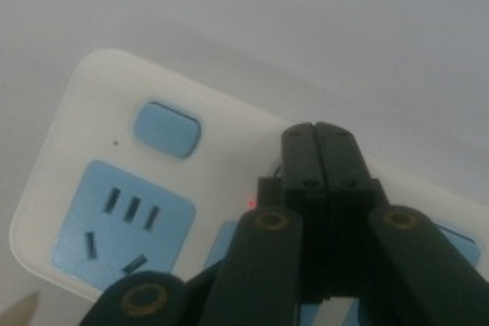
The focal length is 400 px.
**Question:** How wide must the gripper open to fit around the blue switch button? No need to be exact. Reply in plain English.
**Answer:** Just about 12 millimeters.

**Question:** how far away is the blue switch button from the camera in this shot
No need to be exact. Reply in plain English.
**Answer:** It's about 111 millimeters away.

**Question:** Check the length of the blue switch button. No need to be exact. Reply in plain English.
**Answer:** Best guess, 19 millimeters.

